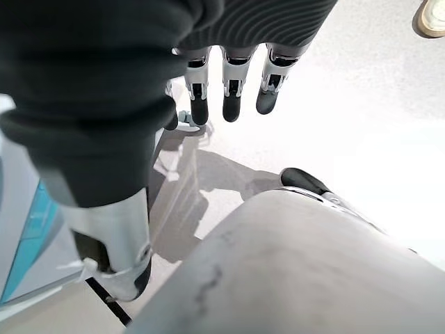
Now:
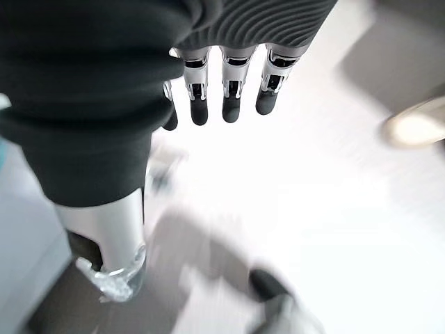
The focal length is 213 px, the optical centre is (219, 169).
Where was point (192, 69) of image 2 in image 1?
on the gripper
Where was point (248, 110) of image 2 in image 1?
hidden
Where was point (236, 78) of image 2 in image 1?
on the gripper
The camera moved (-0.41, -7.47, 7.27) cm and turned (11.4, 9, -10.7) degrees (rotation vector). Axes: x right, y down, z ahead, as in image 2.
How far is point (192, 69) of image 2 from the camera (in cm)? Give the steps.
Same point in image 1: it moves with the camera, so can't triangulate
Estimated depth ~ 12.3 cm
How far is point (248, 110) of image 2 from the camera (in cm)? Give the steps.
Same point in image 1: hidden, so can't triangulate
Estimated depth ~ 64.4 cm
